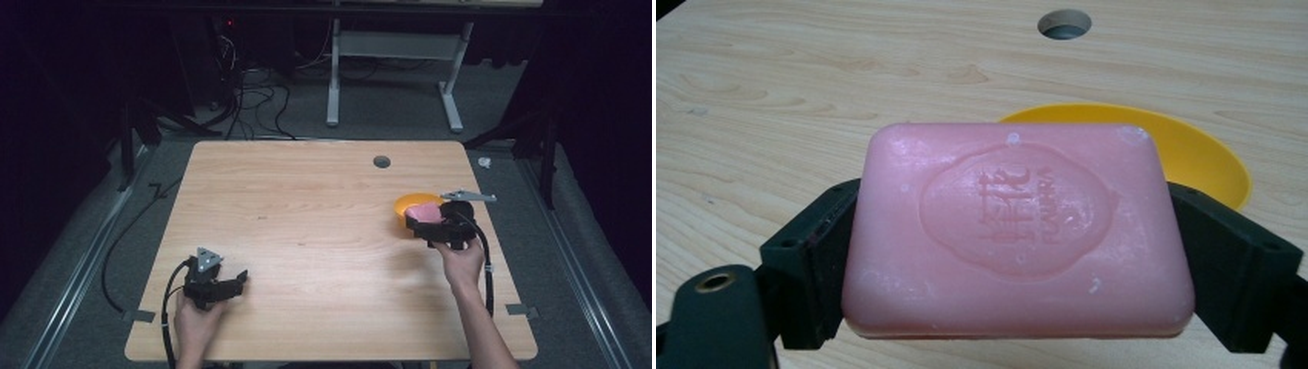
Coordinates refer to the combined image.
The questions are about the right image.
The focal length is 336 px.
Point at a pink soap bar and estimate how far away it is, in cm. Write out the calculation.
Pixel: (1018, 231)
Edges: (853, 230), (1176, 230)
Span in the image = 1176 - 853 = 323 px
Actual span ≈ 7.1 cm
Distance = focal length * actual span / span in the image = 336 * 7.1 / 323 = 7.4 cm
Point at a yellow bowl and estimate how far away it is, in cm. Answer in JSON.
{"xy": [1210, 154], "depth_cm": 15.8}
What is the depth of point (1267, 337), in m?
0.066
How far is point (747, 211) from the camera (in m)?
0.250
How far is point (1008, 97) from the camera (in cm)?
27.2
